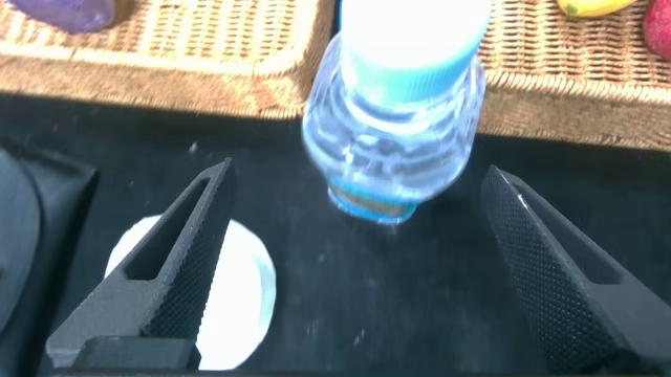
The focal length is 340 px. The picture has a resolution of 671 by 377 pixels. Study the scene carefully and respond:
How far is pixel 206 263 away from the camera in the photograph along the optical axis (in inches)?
3.89

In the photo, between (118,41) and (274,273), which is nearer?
(274,273)

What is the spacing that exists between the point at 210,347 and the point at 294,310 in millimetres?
54

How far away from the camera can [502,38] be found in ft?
0.802

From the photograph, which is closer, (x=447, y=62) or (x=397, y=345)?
(x=447, y=62)

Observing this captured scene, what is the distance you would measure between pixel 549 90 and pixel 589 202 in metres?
0.097

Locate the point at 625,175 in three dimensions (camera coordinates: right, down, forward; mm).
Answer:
(194, -11, 223)

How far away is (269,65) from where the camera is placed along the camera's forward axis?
18.3cm

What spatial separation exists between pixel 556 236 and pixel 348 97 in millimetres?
70

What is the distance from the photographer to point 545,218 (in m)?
0.100

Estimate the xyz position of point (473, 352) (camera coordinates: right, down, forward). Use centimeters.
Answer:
(8.7, 10.0, 21.1)

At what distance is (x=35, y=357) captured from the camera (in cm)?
22.7

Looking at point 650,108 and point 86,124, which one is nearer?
point 650,108

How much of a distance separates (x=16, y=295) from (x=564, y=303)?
0.959 ft

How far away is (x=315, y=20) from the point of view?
186 millimetres

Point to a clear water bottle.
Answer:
(398, 115)

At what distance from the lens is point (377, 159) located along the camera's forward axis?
10.9 cm

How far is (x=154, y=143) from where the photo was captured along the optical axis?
25.2 cm
